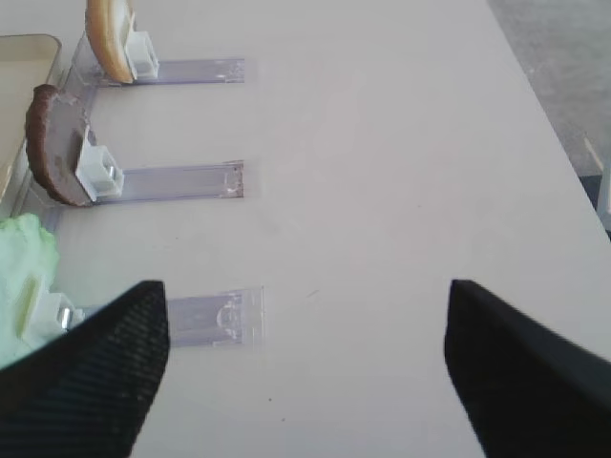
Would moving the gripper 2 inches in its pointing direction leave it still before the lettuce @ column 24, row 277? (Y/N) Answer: Y.
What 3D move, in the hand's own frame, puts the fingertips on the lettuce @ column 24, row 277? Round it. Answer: Left: 7 inches, then down: 3 inches, then forward: 6 inches.
